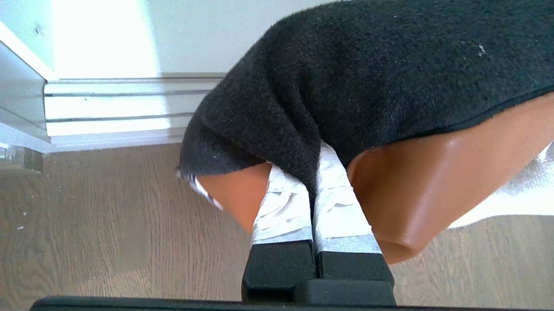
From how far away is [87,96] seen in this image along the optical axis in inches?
16.25

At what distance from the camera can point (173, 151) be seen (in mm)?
504

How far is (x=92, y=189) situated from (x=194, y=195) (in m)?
0.162

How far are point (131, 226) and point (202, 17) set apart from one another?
0.375 meters

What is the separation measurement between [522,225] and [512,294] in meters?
0.190

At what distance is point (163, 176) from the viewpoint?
494mm

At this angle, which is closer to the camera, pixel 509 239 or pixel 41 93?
pixel 41 93

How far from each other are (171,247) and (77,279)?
146 mm

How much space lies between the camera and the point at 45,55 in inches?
15.37

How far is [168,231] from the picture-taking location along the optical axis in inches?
19.22

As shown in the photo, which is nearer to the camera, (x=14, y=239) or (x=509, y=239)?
(x=14, y=239)

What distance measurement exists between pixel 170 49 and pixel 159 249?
0.340m

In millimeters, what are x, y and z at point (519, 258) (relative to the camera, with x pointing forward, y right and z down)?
(770, 669, 273)

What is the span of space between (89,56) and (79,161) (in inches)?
6.51

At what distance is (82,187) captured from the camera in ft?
1.479

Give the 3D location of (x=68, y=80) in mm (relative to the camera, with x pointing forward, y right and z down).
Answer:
(408, -307, -116)

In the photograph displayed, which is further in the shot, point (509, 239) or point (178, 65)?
point (509, 239)

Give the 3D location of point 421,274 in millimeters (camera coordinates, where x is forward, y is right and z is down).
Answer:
(622, 322, 258)

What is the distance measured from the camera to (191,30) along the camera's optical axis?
473 mm

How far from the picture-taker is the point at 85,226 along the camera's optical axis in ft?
1.478

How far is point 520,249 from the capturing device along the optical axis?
774 millimetres
